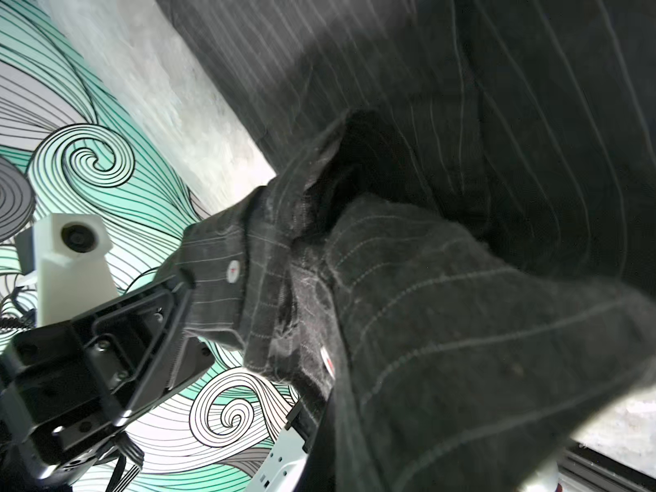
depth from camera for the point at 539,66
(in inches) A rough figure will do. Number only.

3

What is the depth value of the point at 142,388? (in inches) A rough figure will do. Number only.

7

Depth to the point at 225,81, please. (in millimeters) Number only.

236

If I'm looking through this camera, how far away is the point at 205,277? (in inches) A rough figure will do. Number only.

7

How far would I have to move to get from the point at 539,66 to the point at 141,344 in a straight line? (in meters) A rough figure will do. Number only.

0.24

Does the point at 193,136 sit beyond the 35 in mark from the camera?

Nope.

